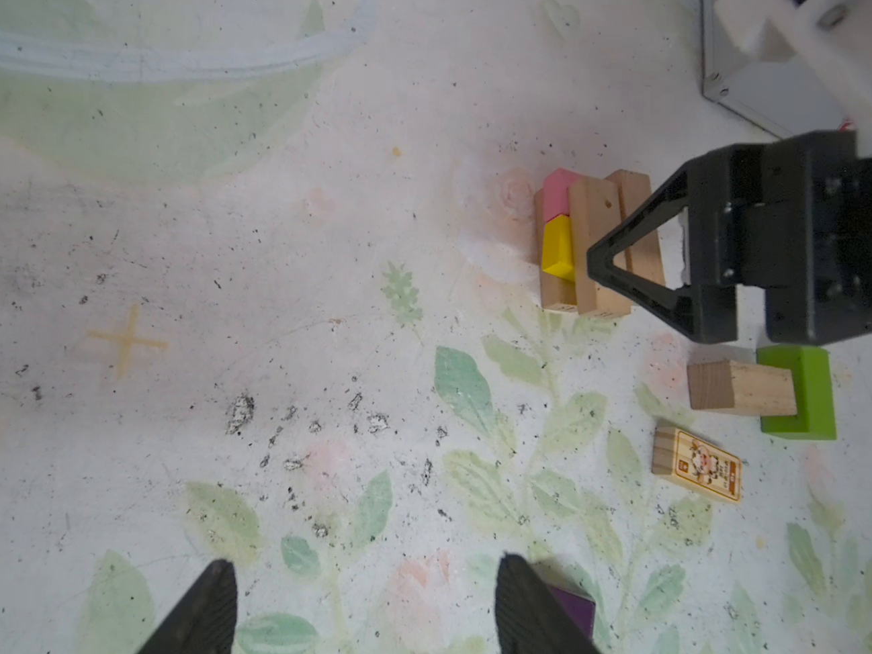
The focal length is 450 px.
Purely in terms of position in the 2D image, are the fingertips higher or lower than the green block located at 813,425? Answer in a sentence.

In the 2D image, the fingertips appear lower than the green block located at 813,425.

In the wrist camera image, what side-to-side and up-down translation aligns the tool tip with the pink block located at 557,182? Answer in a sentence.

It needs 11.8 centimetres right and 3.8 centimetres up.

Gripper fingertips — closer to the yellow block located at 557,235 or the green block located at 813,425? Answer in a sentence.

Go with the yellow block.

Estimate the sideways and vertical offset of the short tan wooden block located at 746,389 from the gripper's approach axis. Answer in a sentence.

Move the gripper 24.6 centimetres right and 7.7 centimetres down.

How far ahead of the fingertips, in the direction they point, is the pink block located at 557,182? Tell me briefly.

The pink block located at 557,182: 22.1 centimetres.

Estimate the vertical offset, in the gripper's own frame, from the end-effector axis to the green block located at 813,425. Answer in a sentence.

In gripper coordinates, the vertical correction needed to align with the green block located at 813,425 is 10.5 centimetres down.

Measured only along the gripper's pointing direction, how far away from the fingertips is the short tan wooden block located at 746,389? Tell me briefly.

18.1 centimetres or so.

